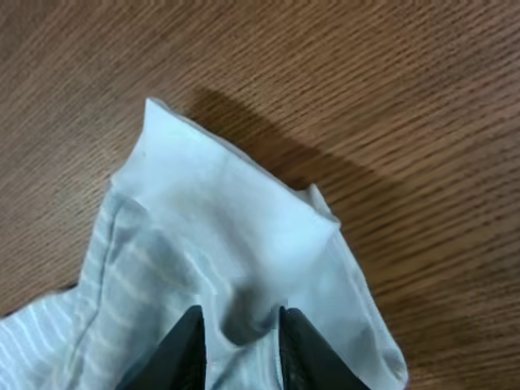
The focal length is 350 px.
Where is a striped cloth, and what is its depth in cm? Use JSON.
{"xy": [213, 239], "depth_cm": 12.5}
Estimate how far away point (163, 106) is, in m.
0.125
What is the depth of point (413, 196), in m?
0.104
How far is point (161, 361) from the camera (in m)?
0.063
